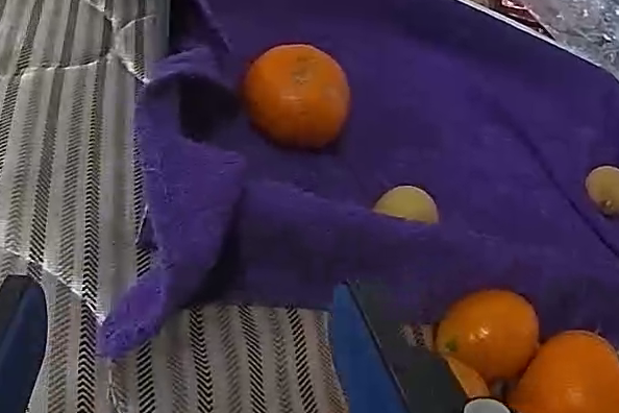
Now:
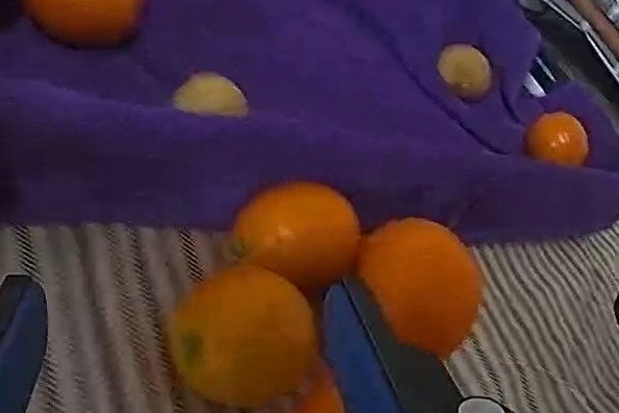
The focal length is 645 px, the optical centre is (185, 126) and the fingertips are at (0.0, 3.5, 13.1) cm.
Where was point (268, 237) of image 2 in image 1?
[471, 335]
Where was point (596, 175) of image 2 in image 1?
out of view
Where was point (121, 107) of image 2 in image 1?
[337, 210]
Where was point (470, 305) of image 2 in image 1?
[618, 407]
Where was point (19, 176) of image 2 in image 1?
[248, 264]
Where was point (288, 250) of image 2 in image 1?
[482, 348]
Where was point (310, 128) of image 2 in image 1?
[487, 238]
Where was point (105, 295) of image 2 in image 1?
[314, 376]
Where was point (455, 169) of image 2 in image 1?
[599, 281]
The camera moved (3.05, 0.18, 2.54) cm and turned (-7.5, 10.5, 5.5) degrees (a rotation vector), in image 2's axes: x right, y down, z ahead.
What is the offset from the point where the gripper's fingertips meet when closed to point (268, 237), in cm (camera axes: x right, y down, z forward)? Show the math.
Match in image 1: (471, 335)
Lens distortion: too large to triangulate
Depth by eye ≈ 17.0 cm
Right of the camera = (x - centre x) * depth / focal length = (268 - 185) * 17.0 / 645 = 2.2 cm
Down from the camera = (y - centre y) * depth / focal length = (237 - 126) * 17.0 / 645 = 2.9 cm
Offset = (right, down, depth) - fingertips = (2.2, 2.9, 17.0) - (0.0, 3.5, 13.1) = (2.2, -0.6, 3.9) cm
Between the fingers? no
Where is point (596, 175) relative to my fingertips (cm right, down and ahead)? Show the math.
Match in image 1: out of view, so can't triangulate
Depth by eye ≈ 24.1 cm
Right of the camera ≈ 18.1 cm
Down from the camera ≈ 2.1 cm
Offset = (right, down, depth) - fingertips = (18.1, 2.1, 24.1) - (0.0, 3.5, 13.1) = (18.1, -1.4, 11.0) cm
Between the fingers? no
